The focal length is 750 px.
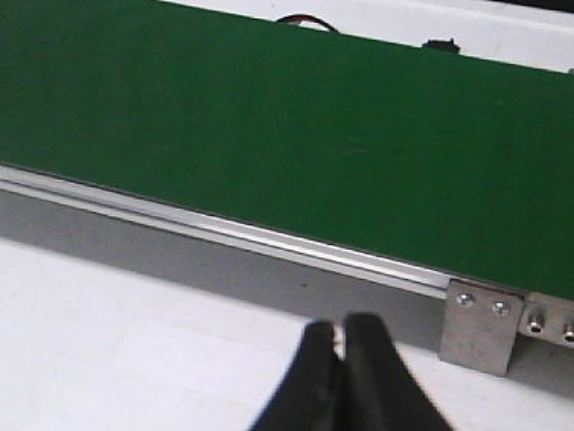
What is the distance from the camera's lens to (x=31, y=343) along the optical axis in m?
0.404

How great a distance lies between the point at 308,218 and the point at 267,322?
0.076m

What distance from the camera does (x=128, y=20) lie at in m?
0.460

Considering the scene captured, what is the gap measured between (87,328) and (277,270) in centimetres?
10.4

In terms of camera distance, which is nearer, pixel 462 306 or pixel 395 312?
pixel 462 306

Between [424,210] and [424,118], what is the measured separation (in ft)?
0.206

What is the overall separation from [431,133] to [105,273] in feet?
0.642

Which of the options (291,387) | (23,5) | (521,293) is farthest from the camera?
(23,5)

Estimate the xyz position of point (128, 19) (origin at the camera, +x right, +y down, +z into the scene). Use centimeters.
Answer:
(-9.7, -12.0, 46.1)

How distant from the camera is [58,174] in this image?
0.382 m

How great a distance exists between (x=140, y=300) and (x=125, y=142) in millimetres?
86

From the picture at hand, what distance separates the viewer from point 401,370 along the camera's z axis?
0.313ft

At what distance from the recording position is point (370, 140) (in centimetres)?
38.1

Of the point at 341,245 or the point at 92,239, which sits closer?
the point at 341,245

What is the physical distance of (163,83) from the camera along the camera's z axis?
421 mm

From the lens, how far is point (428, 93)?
0.399 m

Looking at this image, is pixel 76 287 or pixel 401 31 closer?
pixel 76 287

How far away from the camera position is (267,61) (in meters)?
0.425

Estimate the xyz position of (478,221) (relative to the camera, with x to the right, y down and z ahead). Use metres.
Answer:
(0.089, 0.003, 0.342)

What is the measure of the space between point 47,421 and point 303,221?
0.156 m

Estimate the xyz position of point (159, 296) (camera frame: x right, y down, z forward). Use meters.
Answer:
(-0.069, 0.043, 0.416)

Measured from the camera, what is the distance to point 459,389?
36.7 centimetres

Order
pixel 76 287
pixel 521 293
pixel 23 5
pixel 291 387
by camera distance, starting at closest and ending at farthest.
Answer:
pixel 291 387 → pixel 521 293 → pixel 76 287 → pixel 23 5
